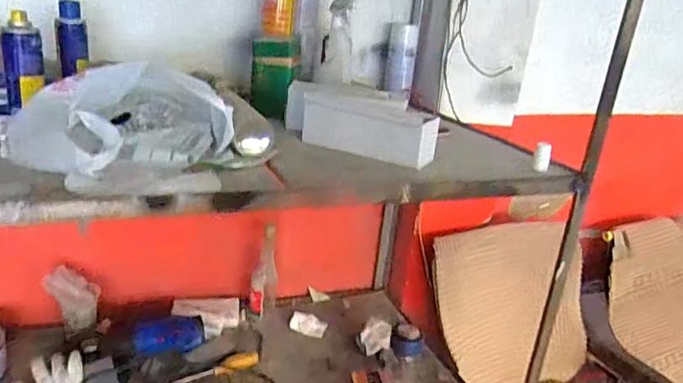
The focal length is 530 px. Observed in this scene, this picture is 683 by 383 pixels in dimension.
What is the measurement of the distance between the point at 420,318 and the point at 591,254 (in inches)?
25.71

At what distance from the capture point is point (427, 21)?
1.275 meters

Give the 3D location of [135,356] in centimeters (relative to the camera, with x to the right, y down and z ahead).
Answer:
(-43.5, 34.8, 112.5)

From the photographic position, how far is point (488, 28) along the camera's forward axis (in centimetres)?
129.9

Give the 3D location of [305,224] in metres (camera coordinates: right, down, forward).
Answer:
(-0.100, 0.093, 1.489)

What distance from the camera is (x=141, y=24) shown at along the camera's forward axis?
1026mm

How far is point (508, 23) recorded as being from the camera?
50.74 inches

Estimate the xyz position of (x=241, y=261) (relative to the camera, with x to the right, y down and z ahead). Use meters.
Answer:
(-0.255, 0.180, 1.365)

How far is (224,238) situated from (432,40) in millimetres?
706

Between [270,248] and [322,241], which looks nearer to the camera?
[270,248]

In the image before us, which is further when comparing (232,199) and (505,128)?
(505,128)

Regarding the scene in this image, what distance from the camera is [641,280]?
6.502 feet

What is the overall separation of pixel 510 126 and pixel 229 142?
89.9 centimetres

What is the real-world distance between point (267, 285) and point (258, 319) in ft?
0.285

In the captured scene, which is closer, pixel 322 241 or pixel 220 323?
pixel 220 323

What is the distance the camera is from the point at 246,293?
1380 mm

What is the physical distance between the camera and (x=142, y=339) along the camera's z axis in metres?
1.147

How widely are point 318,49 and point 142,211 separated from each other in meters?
0.668

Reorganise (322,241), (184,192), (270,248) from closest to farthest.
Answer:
1. (184,192)
2. (270,248)
3. (322,241)

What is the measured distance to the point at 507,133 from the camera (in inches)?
56.38

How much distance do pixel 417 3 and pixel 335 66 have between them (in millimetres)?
323

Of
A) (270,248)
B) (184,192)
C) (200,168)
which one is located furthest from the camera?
(270,248)

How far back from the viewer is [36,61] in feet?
2.531
